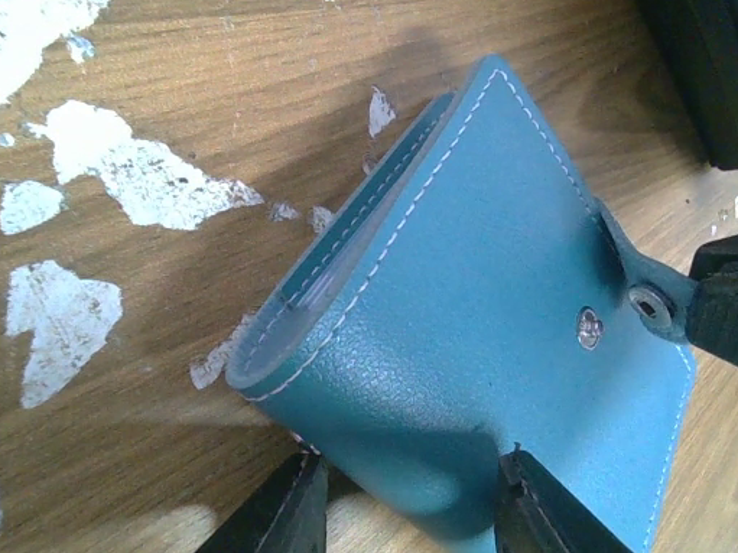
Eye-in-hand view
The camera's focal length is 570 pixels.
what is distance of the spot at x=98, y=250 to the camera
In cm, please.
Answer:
7.9 cm
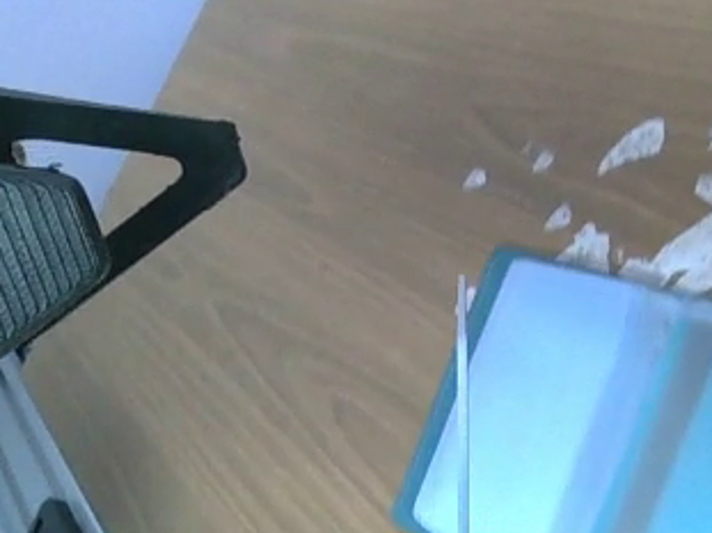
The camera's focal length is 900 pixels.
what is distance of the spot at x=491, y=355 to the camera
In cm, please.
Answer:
29.5 cm
